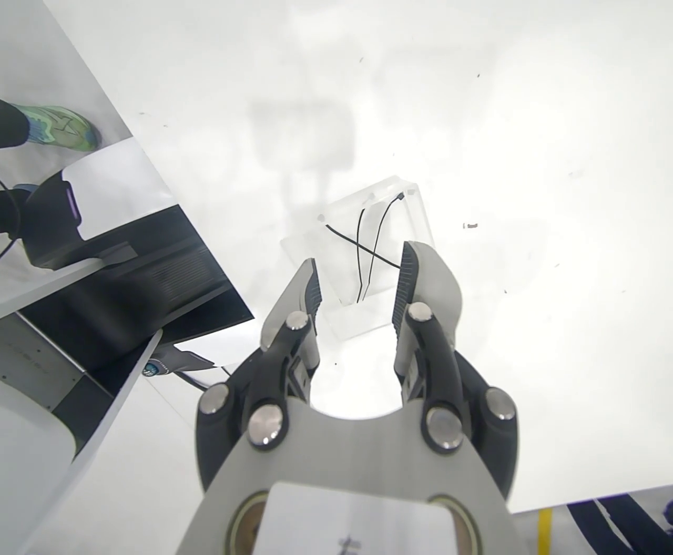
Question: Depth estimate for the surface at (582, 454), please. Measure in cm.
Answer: about 32.9 centimetres

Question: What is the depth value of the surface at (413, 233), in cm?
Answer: about 19.5 centimetres

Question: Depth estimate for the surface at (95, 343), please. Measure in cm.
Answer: about 49.1 centimetres

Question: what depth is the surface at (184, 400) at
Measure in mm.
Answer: about 1208 millimetres

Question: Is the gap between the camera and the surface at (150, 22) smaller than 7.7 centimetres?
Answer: no

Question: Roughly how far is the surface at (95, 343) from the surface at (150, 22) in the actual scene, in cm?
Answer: about 63.6 centimetres

